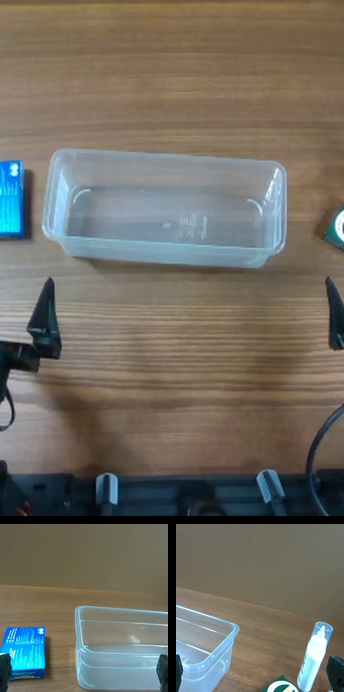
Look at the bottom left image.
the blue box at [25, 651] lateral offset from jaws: 10.7 cm left
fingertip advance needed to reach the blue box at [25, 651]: 13.8 cm
